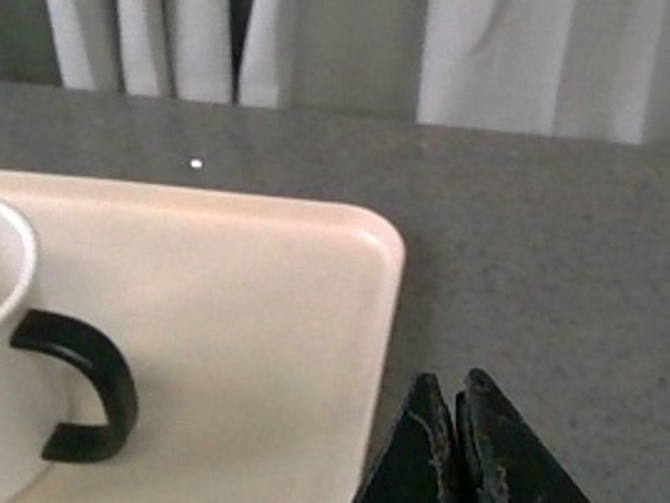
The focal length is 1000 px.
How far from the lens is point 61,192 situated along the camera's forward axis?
1.680ft

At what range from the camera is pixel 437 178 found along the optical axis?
524 millimetres

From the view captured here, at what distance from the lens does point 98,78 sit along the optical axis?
0.597 metres

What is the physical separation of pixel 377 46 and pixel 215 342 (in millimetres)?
210

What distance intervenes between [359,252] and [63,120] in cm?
21.3

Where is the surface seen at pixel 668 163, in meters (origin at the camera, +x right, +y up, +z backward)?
(0.181, 0.048, -0.529)

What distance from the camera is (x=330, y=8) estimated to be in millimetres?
536

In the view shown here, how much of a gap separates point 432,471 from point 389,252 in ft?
1.262

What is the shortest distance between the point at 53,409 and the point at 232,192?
16.6 centimetres

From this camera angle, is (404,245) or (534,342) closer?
(534,342)

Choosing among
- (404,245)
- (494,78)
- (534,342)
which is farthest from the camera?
(494,78)

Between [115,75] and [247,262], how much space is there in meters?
0.194

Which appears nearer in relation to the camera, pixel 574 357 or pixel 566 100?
pixel 574 357

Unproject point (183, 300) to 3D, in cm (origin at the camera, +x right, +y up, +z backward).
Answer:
(-6.8, -2.1, -45.2)

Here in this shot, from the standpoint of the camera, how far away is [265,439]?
388 mm

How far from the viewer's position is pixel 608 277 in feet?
1.500

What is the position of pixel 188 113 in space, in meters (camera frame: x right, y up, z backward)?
(-0.086, 0.081, -0.580)

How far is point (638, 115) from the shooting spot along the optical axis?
0.529 m

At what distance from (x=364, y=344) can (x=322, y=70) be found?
20.0cm

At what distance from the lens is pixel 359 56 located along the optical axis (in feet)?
1.831

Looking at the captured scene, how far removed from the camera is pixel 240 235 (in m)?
0.489

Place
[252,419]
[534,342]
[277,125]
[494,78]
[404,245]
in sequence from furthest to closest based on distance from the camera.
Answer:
[277,125]
[494,78]
[404,245]
[534,342]
[252,419]
